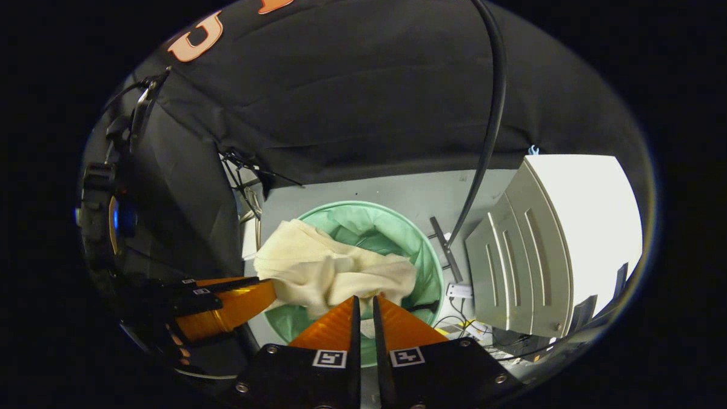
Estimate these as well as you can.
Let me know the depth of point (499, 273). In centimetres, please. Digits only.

42.9

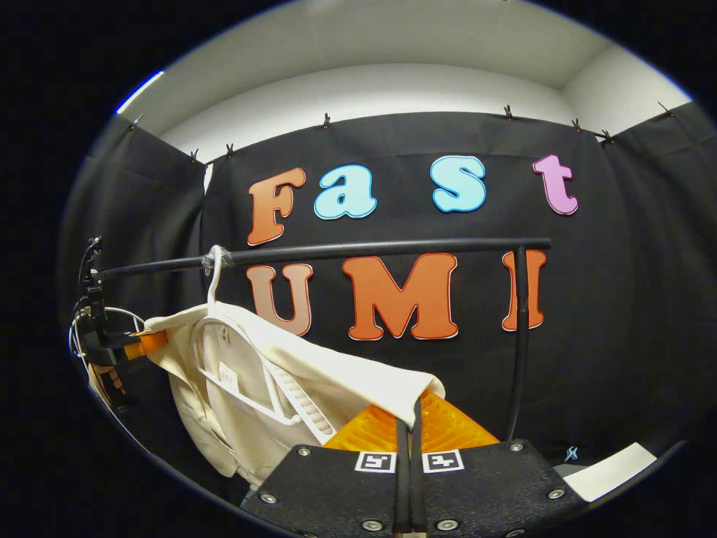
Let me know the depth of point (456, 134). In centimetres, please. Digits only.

81.1

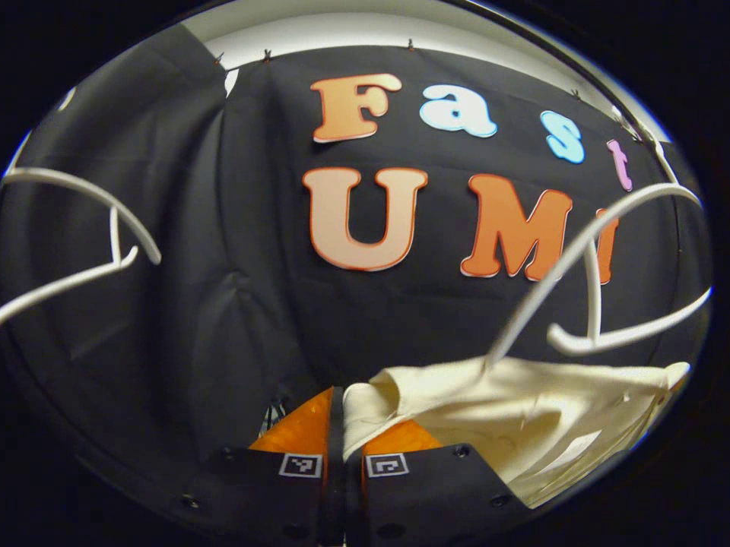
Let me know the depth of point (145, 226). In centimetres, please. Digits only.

35.3

